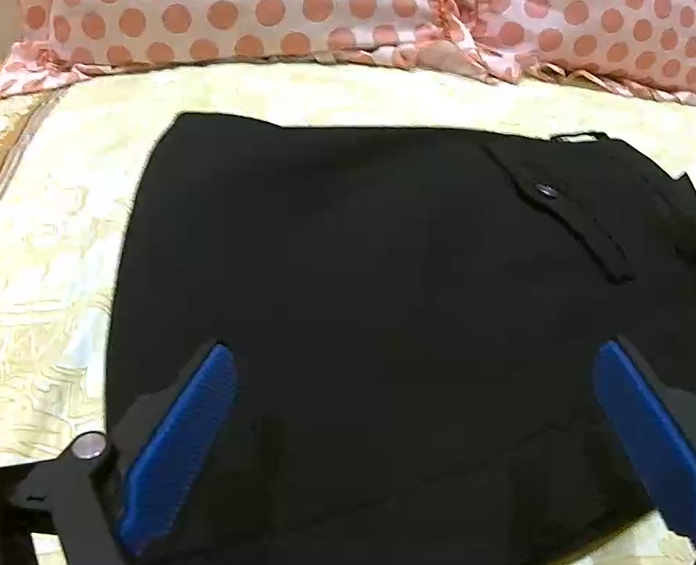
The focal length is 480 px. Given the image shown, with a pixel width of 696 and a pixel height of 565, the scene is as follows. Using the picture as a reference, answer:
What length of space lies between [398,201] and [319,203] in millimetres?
38

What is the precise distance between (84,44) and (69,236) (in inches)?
10.40

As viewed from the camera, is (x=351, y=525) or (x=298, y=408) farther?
(x=298, y=408)

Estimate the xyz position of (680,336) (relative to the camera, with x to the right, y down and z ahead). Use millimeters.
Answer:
(147, 29, 178)

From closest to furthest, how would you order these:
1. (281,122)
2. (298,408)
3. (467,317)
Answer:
1. (298,408)
2. (467,317)
3. (281,122)

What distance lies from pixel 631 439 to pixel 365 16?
1.394 ft

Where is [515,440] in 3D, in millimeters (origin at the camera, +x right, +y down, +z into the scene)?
(56, 57, 155)

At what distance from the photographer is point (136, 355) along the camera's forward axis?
0.550 feet

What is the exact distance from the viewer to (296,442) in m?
0.15

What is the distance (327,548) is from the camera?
13.0cm

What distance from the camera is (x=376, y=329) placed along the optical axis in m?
0.18

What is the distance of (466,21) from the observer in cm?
46.5

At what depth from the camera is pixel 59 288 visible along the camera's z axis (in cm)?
20.8

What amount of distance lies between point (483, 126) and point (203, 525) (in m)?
0.33

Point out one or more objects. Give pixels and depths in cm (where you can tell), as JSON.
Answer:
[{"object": "yellow patterned bedcover", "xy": [52, 253], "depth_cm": 22.4}, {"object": "pocket button", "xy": [547, 191]}]

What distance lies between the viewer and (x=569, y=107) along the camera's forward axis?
0.40m

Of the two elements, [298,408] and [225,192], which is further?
[225,192]

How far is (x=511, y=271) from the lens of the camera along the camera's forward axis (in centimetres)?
20.4
